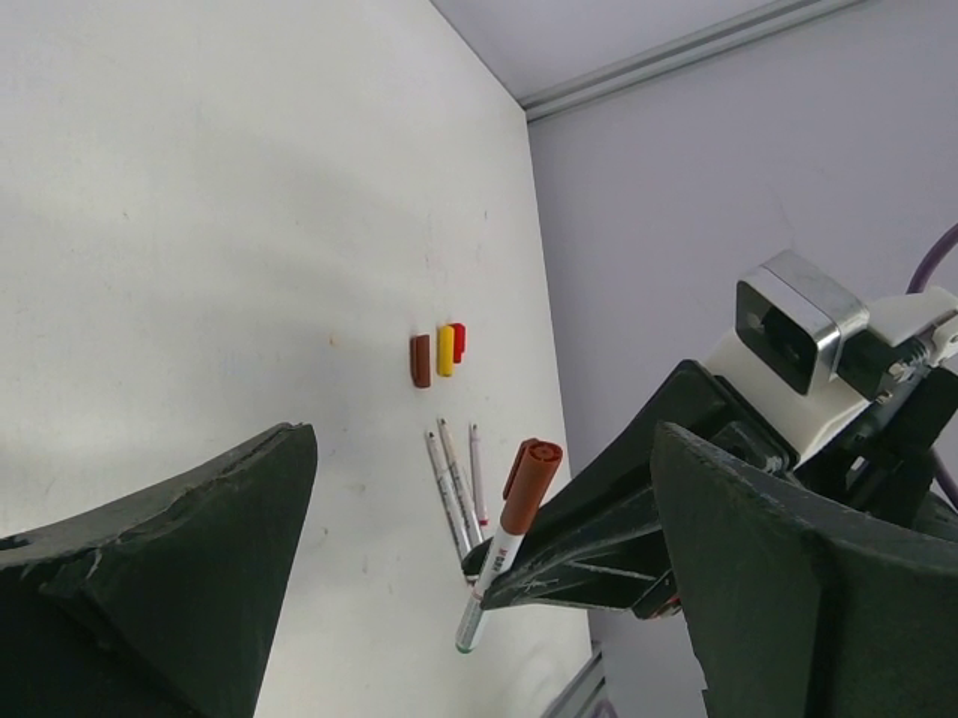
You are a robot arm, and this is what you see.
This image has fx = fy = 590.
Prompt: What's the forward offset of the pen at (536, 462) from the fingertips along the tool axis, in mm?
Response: 12 mm in the pointing direction.

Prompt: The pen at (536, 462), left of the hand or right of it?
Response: That's right.

